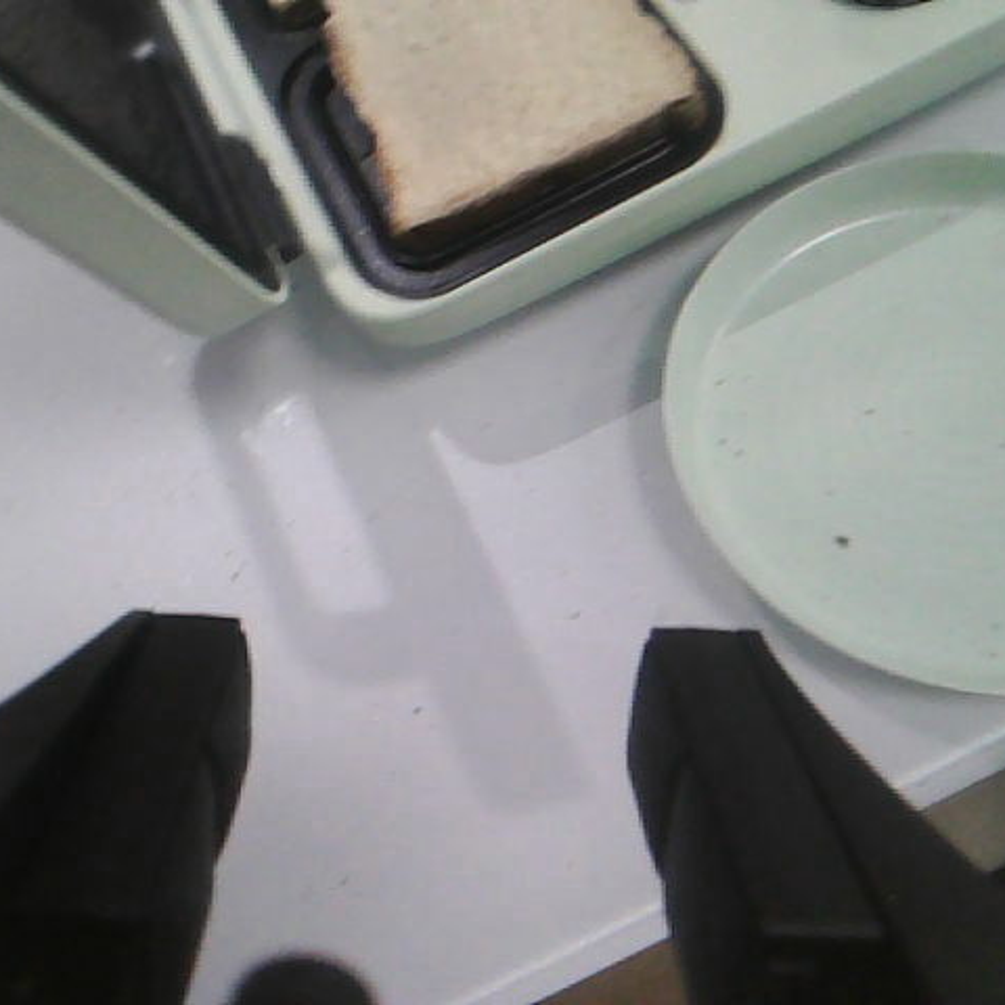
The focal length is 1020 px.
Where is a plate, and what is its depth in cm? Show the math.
Position in the image: (890, 371)
Edges: (889, 160), (889, 671)
Apparent span = 671 − 160 = 511 px
Actual span ≈ 17.4 cm
Depth = focal length × actual span / apparent span = 1020 × 17.4 / 511 = 34.7 cm
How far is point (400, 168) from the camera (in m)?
0.312
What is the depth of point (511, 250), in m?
0.333
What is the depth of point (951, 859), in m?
0.077
